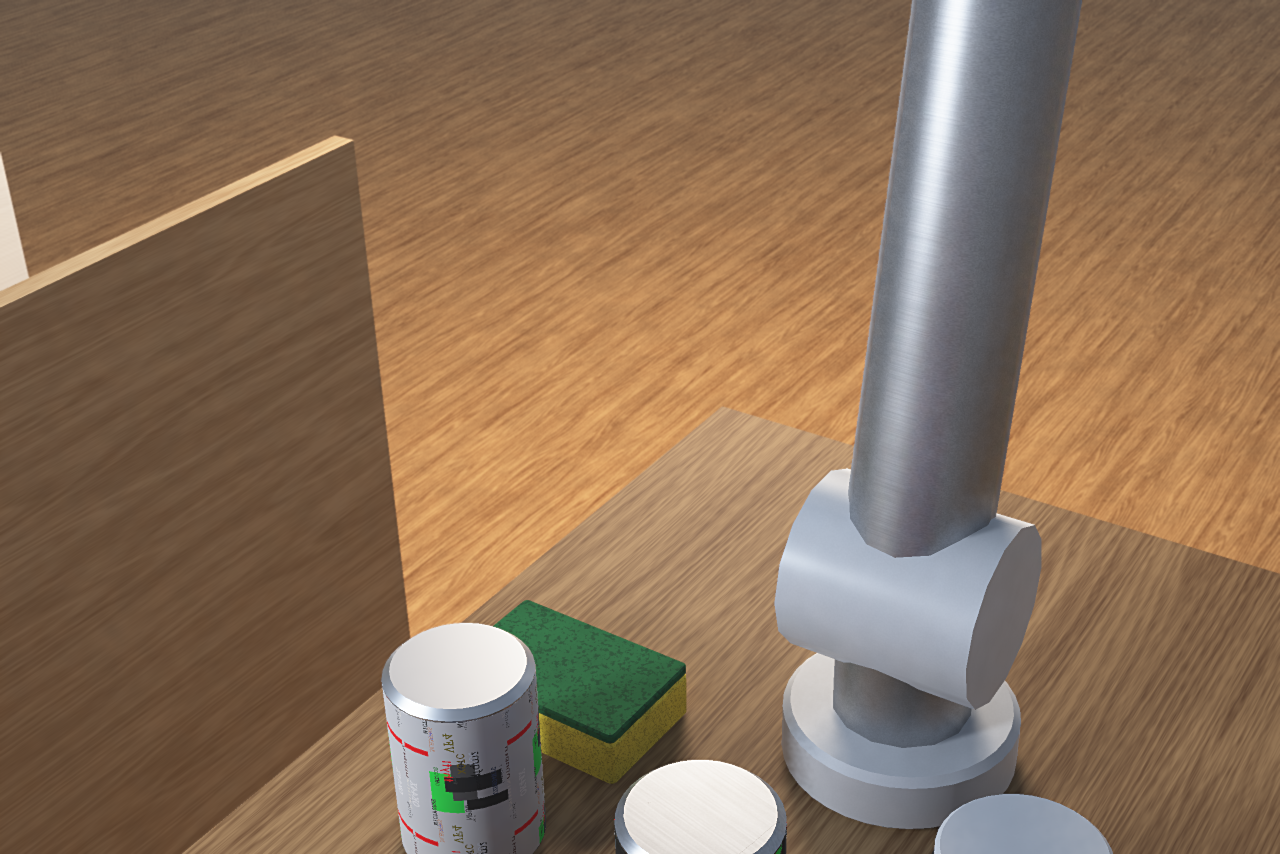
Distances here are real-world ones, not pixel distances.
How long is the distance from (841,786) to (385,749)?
25.1 cm

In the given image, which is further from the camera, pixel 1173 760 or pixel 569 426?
pixel 569 426

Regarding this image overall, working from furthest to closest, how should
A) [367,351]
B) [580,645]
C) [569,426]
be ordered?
1. [569,426]
2. [367,351]
3. [580,645]

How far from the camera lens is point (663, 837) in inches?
28.42

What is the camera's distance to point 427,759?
2.659ft

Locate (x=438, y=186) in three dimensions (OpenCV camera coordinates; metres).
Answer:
(-0.434, -0.518, 3.694)

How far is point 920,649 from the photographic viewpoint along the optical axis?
0.823m

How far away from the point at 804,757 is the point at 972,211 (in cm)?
30.2

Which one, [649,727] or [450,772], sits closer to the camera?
[450,772]

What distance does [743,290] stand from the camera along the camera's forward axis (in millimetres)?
3223

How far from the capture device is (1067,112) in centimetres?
399.0

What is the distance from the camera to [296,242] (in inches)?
52.69

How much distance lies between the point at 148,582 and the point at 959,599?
718 mm

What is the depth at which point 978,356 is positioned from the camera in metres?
0.788

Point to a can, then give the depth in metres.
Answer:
(465,742), 0.802 metres

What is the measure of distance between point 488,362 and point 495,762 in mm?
2212

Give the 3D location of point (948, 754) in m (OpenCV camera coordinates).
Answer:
(0.157, 0.167, 0.873)

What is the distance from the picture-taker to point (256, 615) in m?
1.417
